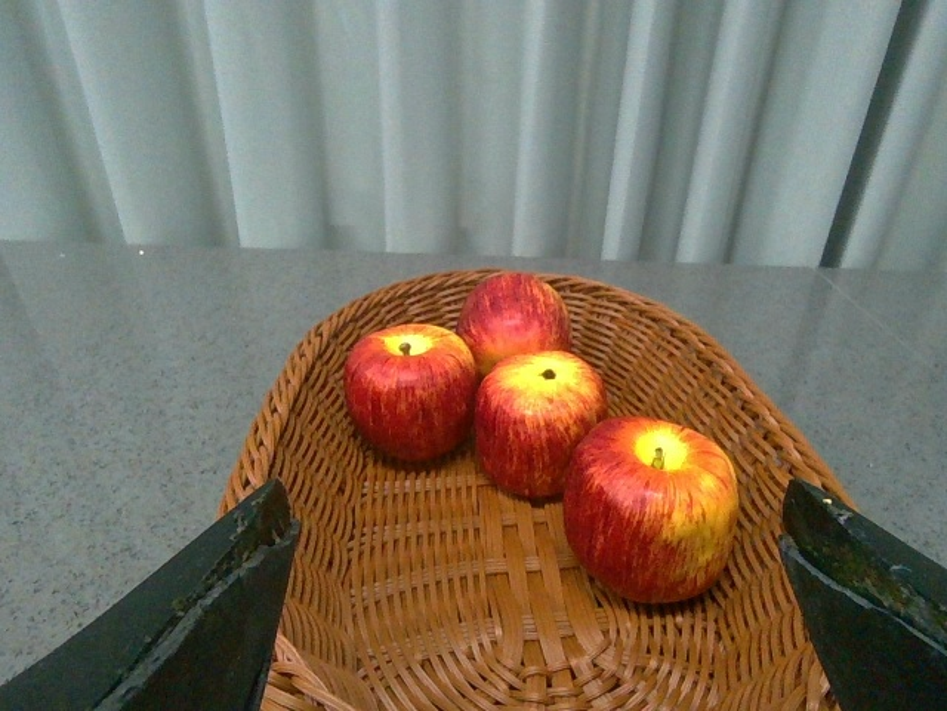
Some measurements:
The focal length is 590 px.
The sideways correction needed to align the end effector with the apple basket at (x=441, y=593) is 2 cm to the left.
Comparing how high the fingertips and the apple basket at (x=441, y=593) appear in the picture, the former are higher.
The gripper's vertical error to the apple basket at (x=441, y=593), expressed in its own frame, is 14 cm down.
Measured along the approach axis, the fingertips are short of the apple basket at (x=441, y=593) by 9 cm.
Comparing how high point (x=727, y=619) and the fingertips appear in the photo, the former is lower.
